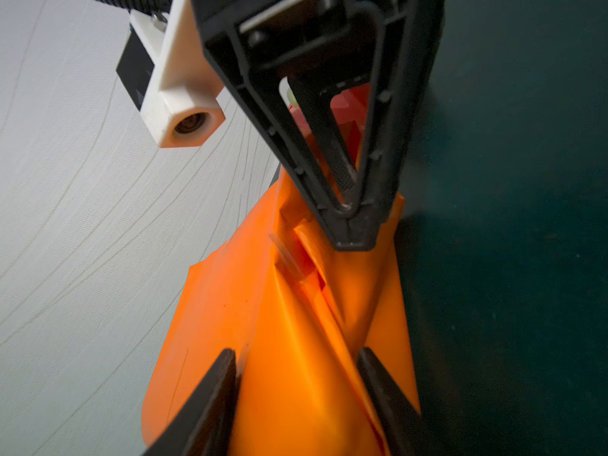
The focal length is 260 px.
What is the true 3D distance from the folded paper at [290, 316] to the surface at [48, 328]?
51.1 cm
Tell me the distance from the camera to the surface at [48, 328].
38.1 cm
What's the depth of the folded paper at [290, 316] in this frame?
7.1 cm
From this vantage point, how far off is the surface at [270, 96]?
8.3 cm
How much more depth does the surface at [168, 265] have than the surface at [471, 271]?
34.3 cm
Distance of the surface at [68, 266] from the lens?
39.9 cm
